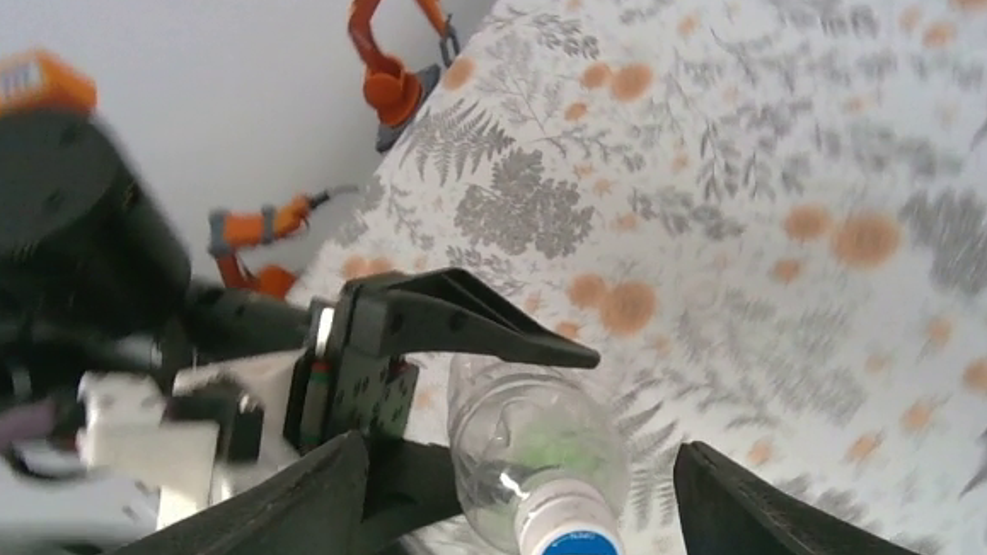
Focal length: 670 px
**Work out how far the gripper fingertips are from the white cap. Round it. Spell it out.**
six centimetres

